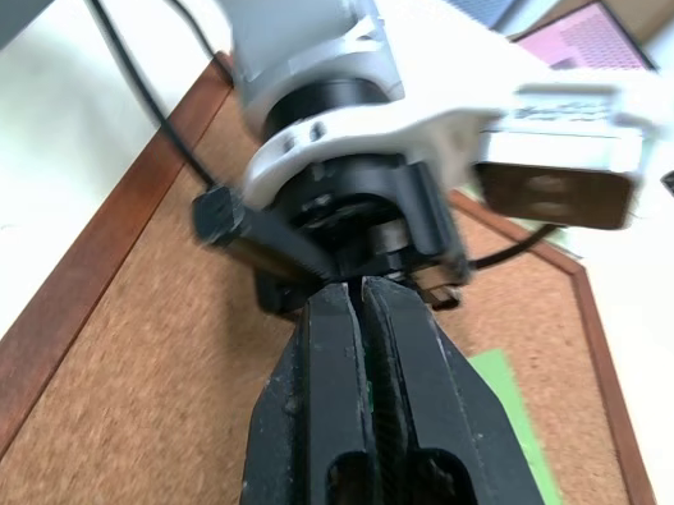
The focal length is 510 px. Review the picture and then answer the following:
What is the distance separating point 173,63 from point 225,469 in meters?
0.21

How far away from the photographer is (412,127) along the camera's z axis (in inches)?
5.28

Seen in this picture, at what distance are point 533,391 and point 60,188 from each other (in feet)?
0.79

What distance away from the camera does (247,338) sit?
7.38 inches

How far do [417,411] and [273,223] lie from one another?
2.74 inches

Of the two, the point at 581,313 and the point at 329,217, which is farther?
the point at 581,313

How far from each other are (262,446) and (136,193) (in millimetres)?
160

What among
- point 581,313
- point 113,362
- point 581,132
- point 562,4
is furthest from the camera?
point 562,4

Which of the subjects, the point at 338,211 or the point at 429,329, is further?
the point at 338,211

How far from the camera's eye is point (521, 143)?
12.8cm

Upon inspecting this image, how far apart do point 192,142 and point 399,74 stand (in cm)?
10.9

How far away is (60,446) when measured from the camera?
13.4 cm

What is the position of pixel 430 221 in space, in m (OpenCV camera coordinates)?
(0.024, -0.008, 0.132)

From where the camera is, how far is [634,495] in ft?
0.84

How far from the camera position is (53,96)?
8.15 inches

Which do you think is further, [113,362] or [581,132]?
[113,362]

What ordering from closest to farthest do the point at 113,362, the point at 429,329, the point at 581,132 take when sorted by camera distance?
the point at 429,329
the point at 581,132
the point at 113,362

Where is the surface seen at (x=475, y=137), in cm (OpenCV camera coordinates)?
(3.7, -3.1, 13.9)

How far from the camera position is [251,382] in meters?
0.18

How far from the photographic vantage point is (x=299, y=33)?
0.16m

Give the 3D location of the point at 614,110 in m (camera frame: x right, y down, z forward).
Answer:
(0.065, -0.033, 0.121)

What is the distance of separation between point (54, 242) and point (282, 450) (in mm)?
143

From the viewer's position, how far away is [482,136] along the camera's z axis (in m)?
0.14
